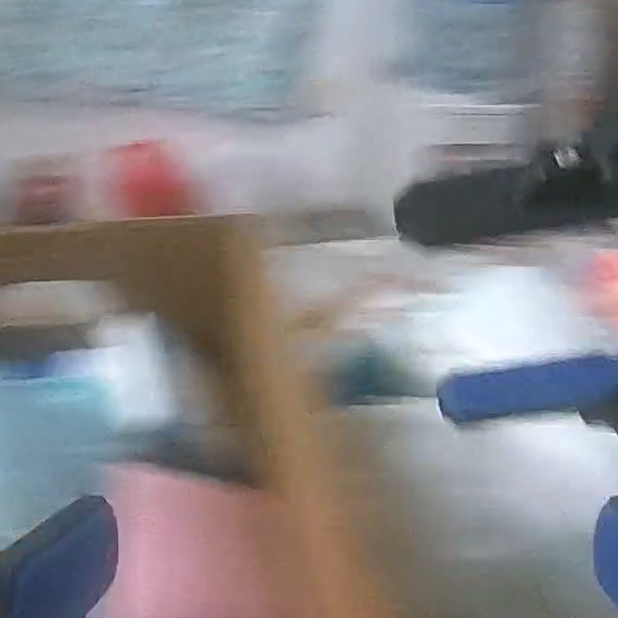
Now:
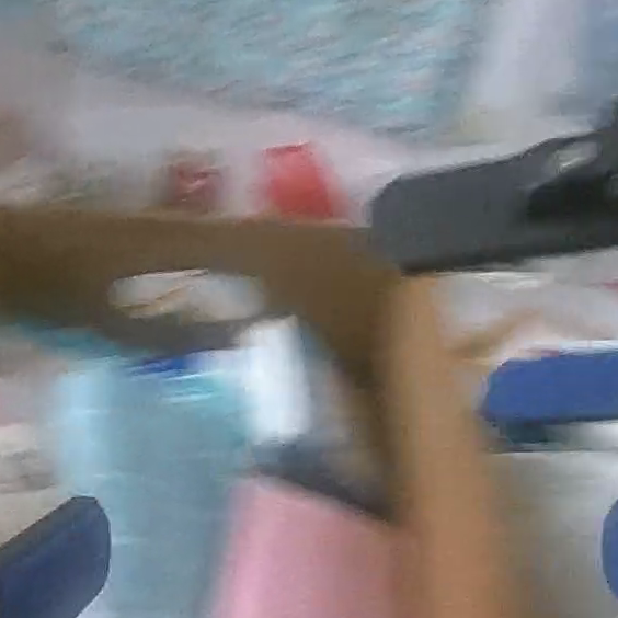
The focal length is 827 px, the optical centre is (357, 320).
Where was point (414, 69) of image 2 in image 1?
[253, 53]
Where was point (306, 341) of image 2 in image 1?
[165, 332]
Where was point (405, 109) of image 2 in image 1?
[247, 91]
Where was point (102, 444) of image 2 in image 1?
out of view
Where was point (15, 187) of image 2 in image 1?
out of view
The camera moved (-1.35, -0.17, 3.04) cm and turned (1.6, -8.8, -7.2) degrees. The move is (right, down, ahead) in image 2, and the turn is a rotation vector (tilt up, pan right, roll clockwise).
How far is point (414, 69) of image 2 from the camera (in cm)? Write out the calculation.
In image 1: (253, 53)
Lens distortion: too large to triangulate
Depth by eye ≈ 183.7 cm
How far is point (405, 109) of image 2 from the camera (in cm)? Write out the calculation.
In image 1: (247, 91)
Lens distortion: too large to triangulate
Depth by eye ≈ 187.8 cm
